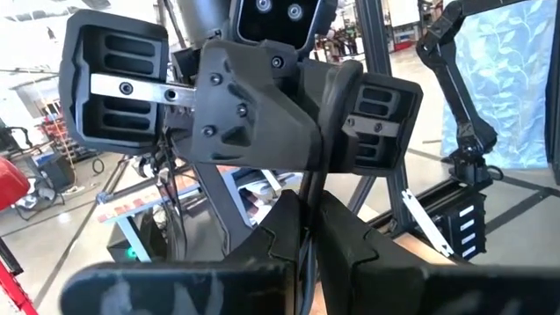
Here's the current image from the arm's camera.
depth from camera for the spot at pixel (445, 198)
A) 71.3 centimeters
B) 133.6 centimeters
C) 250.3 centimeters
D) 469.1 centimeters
A

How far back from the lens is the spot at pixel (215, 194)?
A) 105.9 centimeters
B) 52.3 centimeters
B

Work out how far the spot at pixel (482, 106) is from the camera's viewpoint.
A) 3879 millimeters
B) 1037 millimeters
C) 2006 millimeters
C

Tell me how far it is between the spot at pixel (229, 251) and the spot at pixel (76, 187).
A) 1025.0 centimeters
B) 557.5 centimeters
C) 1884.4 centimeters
B

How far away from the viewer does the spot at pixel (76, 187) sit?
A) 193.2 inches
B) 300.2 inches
A

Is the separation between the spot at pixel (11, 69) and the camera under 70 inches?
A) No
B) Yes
A

